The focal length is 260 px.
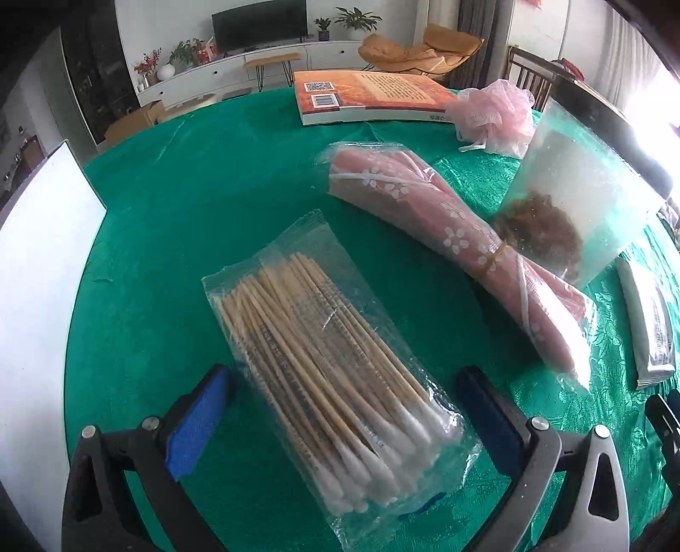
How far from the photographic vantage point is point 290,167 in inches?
7.73

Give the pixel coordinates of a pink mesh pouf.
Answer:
[497,114]

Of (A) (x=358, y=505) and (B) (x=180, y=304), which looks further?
(B) (x=180, y=304)

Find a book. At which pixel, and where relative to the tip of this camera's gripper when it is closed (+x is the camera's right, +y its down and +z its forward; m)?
[374,95], offset (0.035, -0.264, 0.108)

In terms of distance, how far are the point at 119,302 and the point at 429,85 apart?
44.3 cm

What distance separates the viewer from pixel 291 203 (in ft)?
0.57

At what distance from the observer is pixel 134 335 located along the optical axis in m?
0.12

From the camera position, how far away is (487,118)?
18.0 cm

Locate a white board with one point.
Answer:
[34,297]

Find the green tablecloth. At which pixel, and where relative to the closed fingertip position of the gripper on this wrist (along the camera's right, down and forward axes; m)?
(178,221), offset (-0.129, -0.091, 0.039)

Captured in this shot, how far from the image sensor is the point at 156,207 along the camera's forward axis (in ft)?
0.59

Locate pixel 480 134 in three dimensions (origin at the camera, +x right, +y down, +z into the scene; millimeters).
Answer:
(135, -157, 199)

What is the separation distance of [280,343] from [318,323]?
0.062 ft

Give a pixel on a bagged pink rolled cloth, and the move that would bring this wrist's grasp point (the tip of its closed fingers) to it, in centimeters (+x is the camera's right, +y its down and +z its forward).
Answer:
(450, 237), offset (5.2, -6.2, -1.2)

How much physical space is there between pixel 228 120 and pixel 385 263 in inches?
11.81

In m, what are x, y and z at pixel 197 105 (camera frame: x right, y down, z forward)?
(-1.306, -1.673, 1.604)

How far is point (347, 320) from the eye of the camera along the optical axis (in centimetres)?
11.6

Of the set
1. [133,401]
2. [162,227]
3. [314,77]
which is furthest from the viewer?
[314,77]

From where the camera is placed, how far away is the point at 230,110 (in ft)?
0.94

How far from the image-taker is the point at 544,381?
0.11 m

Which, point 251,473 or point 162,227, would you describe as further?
point 162,227

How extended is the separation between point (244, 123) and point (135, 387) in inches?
11.75
